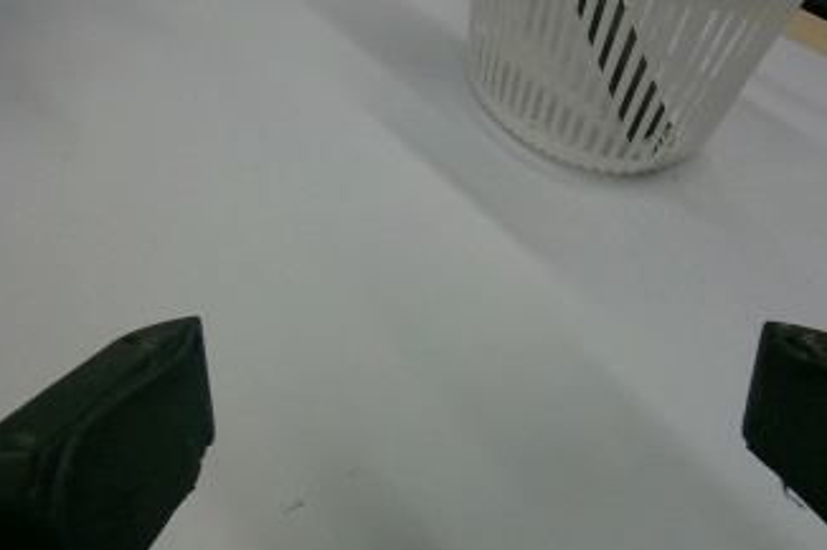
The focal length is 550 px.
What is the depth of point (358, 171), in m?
0.246
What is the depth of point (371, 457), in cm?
17.3
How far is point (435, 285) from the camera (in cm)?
21.3
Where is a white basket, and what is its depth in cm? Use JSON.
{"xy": [607, 77], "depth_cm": 21.1}
